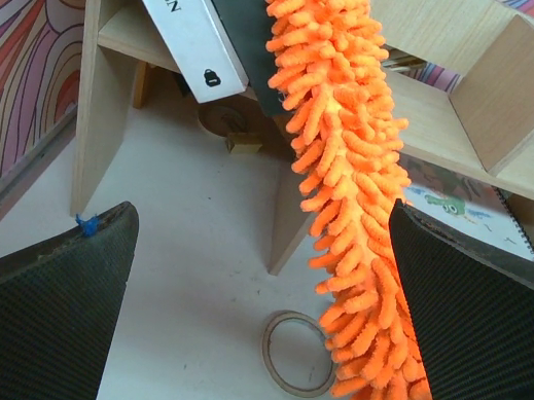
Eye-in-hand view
For the next grasp on the bookshelf at [453, 19], shift left or shift right?
right
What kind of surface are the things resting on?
A white surface with wooden shelving
How far to the side of the end effector does the duster at [340, 121] lie, in millimetres? Leave out the unit. Positive means left.
-43
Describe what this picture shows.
A fluffy orange duster hangs between two dark gripper fingers, with light wooden shelves, a spiral-bound book and a roll of tape on a white surface behind it.
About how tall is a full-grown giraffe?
A full-grown giraffe is about 4.5 to 5.5 metres tall.
